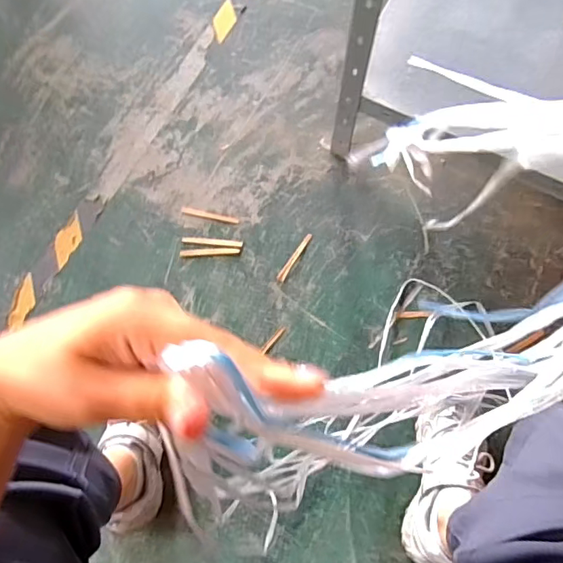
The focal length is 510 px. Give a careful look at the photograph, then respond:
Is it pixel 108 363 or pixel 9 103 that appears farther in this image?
pixel 9 103

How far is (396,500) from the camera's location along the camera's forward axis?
817 mm

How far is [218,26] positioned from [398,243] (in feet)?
2.043

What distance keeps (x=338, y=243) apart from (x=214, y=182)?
10.43 inches

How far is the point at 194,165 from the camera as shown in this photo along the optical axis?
981 mm

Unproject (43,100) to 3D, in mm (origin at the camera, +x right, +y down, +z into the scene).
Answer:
(-485, -369, 1028)

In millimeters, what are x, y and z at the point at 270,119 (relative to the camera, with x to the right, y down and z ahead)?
(-23, -329, 1023)

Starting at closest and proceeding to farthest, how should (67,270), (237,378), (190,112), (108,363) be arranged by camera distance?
(237,378)
(108,363)
(67,270)
(190,112)

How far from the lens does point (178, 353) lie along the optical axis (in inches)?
7.24

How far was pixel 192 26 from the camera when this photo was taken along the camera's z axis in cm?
109.9

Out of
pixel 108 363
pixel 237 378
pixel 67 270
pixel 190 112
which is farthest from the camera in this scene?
pixel 190 112

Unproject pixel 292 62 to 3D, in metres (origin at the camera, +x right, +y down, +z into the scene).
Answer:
(0.022, -0.466, 1.073)

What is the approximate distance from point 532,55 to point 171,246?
70.4cm

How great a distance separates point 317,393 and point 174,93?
970 mm

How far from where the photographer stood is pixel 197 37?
1.093 m

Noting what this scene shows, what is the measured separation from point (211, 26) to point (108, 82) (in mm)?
255

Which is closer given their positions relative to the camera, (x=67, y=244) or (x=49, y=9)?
(x=67, y=244)

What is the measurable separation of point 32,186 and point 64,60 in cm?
30.2

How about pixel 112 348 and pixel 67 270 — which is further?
pixel 67 270

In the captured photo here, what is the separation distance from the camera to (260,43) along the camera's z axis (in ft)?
3.567

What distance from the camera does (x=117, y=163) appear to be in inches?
38.75

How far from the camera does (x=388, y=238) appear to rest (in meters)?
0.941

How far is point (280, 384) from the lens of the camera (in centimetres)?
19.8
